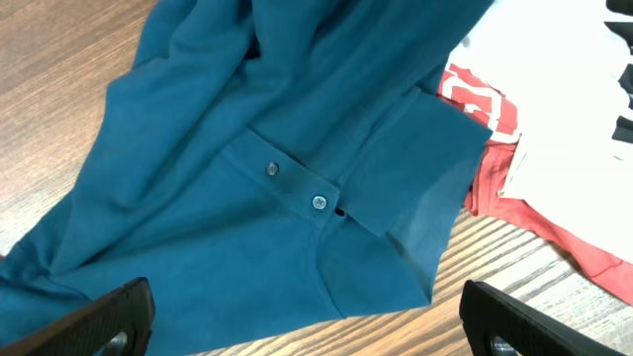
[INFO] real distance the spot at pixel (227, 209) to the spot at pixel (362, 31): 19.1 cm
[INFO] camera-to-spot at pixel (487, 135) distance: 26.4 cm
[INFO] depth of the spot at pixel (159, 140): 26.9 cm
